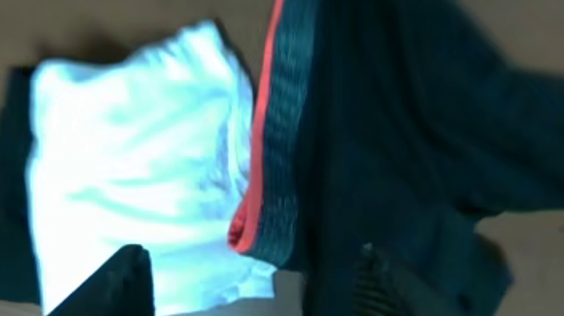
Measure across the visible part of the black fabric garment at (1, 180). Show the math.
Actual size ~ 16.1 cm
Opposite edges: (1, 107), (1, 299)
Size in the image = 299 - 107 = 192 px
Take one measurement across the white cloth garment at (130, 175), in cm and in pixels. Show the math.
Actual size ~ 17.8 cm
Opposite edges: (29, 189), (248, 161)
Size in the image = sqrt((248 - 29)**2 + (189 - 161)**2) = 221 px
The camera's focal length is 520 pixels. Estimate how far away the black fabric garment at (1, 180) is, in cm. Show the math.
Depth = focal length * actual size / size in the image = 520 * 16.1 / 192 = 43.6 cm
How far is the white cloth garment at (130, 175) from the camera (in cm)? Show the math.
Depth = focal length * actual size / size in the image = 520 * 17.8 / 221 = 41.9 cm
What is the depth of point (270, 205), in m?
0.423
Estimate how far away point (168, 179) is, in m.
0.422
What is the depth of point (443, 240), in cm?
43.5
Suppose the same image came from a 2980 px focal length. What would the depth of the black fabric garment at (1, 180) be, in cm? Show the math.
Depth = focal length * actual size / size in the image = 2980 * 16.1 / 192 = 249.9 cm
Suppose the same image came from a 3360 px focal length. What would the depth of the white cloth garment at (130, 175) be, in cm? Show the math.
Depth = focal length * actual size / size in the image = 3360 * 17.8 / 221 = 270.6 cm
